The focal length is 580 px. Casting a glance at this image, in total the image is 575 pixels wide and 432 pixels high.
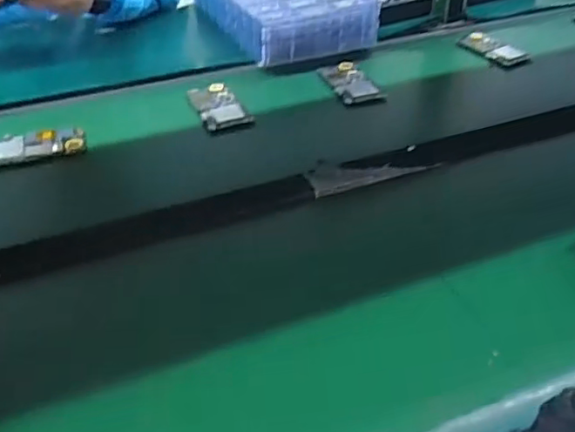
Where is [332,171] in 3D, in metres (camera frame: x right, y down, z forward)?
(0.052, -0.052, 0.674)

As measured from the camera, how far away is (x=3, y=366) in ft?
1.642

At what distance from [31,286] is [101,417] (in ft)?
0.628

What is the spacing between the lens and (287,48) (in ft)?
2.967

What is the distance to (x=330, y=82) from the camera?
868 mm

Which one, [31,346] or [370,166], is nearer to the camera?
[31,346]

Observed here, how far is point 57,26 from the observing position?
3.600 ft

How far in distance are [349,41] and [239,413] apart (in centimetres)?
67.0

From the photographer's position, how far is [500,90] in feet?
3.600

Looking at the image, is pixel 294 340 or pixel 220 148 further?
pixel 220 148

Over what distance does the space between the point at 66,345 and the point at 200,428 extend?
0.543ft

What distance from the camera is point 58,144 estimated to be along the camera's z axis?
2.419ft

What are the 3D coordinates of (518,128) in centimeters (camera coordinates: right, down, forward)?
(34.4, -13.0, 85.8)

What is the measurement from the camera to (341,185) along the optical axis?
2.184ft

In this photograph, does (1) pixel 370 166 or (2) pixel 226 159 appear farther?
(2) pixel 226 159

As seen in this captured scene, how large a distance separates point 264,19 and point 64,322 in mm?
552

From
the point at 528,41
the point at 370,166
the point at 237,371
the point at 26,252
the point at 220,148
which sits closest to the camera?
the point at 237,371

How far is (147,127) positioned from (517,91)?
68.8 cm

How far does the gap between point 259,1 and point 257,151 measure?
294 millimetres

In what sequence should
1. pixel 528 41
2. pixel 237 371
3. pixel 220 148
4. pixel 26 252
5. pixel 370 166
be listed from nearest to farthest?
pixel 237 371, pixel 26 252, pixel 370 166, pixel 220 148, pixel 528 41

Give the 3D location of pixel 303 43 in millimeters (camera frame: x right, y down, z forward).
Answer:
(25, -273, 913)

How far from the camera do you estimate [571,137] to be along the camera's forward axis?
0.851 m

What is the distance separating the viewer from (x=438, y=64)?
0.972 m
